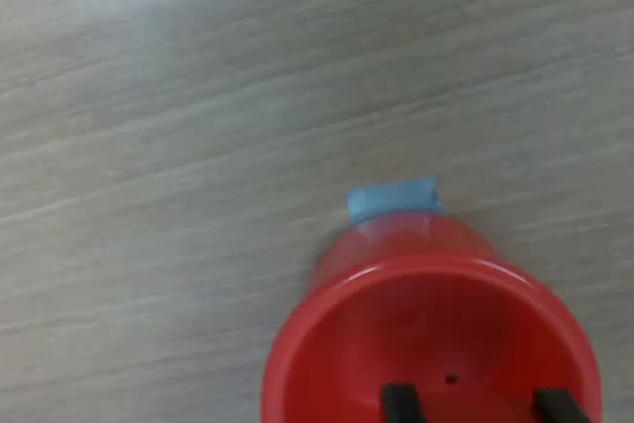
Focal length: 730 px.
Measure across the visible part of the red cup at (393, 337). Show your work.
True span ≈ 8.5 cm
Edge pixels: (277, 337), (585, 337)
Span in pixels = 585 − 277 = 308 px
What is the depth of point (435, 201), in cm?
26.8
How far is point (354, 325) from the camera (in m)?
0.264
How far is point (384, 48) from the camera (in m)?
0.256
